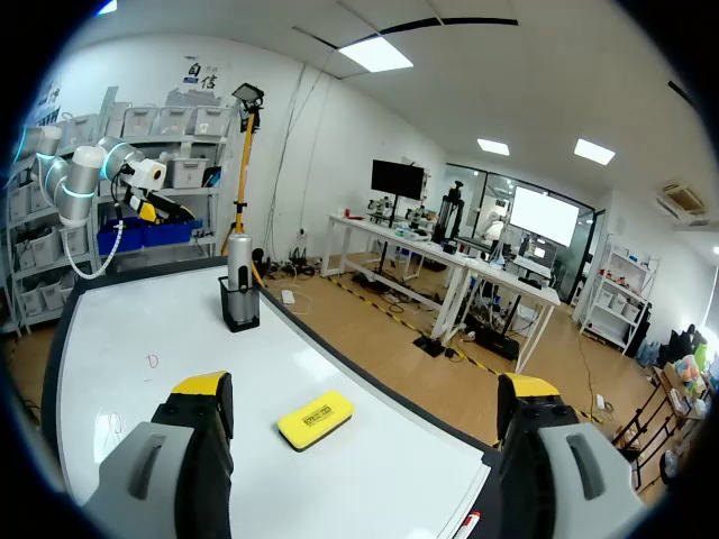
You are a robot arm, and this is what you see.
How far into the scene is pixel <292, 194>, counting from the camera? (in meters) About 2.712 meters
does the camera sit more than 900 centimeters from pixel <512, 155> No
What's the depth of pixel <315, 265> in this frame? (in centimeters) About 311.0 centimeters
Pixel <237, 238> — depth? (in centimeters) About 38.5 centimeters
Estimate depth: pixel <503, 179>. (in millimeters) About 4670 millimeters
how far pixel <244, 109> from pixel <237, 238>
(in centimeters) About 168.2 centimeters
